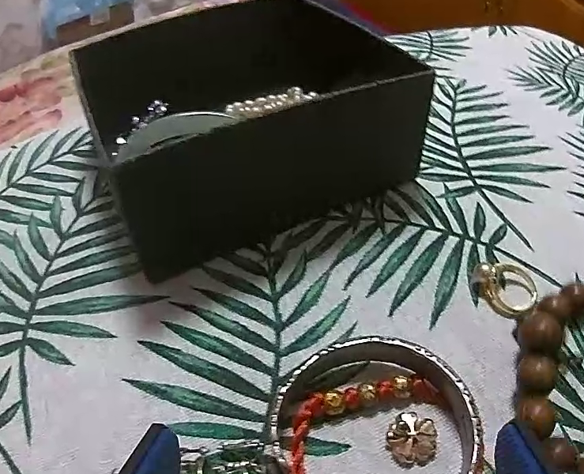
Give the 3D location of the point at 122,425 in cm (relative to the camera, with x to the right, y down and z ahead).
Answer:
(-5.5, 5.8, 13.9)

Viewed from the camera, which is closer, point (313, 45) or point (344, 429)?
point (344, 429)

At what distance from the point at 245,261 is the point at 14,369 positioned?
0.324ft

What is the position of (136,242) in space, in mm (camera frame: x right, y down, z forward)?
(-53, 1, 161)

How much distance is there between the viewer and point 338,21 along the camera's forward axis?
22.5cm

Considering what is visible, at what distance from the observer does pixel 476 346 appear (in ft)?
0.505

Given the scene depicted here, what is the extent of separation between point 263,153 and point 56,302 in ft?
0.326

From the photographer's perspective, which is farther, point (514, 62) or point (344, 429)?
point (514, 62)

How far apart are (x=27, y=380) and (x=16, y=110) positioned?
989 millimetres

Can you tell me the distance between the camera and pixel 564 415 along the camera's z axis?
132mm

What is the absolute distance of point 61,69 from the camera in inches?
41.46

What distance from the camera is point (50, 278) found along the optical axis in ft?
0.608

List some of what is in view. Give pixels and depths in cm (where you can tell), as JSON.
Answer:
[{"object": "silver bangle", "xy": [378, 430]}, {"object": "black jewelry box", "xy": [253, 118], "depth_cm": 15.3}]

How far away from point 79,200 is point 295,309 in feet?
0.406

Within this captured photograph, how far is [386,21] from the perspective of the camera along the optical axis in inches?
67.84

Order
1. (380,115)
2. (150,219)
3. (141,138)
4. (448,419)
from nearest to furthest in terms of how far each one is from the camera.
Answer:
(448,419)
(150,219)
(380,115)
(141,138)

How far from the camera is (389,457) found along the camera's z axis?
128 mm

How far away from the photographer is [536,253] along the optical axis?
183mm
